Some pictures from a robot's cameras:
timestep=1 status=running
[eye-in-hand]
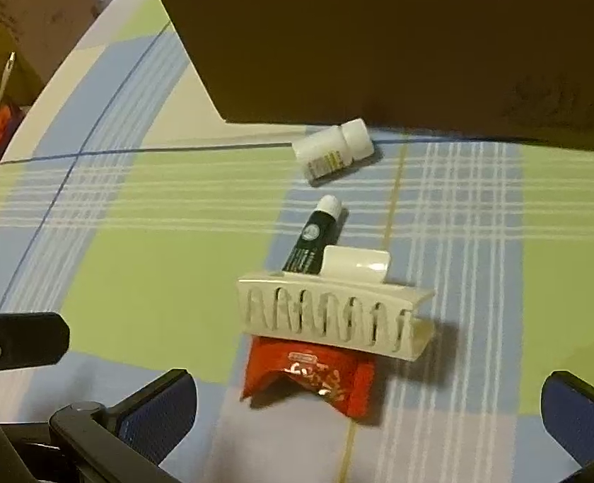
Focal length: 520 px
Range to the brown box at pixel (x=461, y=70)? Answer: About 27.6 cm.
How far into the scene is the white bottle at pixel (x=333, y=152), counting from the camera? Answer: About 32.4 cm.
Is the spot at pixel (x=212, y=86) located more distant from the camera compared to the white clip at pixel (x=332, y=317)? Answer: Yes.
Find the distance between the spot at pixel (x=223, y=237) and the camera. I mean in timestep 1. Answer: About 33.5 cm.
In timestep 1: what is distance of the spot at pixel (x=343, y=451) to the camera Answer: About 23.3 cm.
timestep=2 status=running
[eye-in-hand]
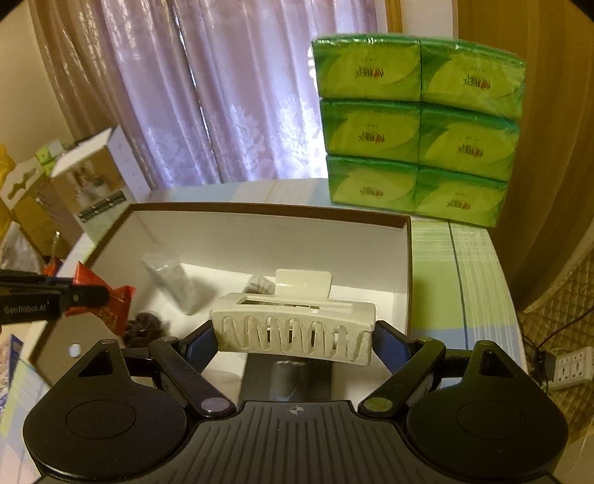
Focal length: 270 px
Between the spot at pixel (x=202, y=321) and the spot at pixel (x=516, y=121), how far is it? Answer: About 46.0 cm.
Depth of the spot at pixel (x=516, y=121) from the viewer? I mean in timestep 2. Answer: About 22.0 cm.
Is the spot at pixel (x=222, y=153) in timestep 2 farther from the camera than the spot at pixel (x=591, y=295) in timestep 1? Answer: Yes.
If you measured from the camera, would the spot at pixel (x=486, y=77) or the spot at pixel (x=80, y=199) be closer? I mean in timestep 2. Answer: The spot at pixel (x=486, y=77).
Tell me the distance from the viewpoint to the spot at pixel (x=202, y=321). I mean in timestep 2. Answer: About 32.5 cm.
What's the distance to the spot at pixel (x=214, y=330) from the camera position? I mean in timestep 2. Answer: About 12.4 cm.
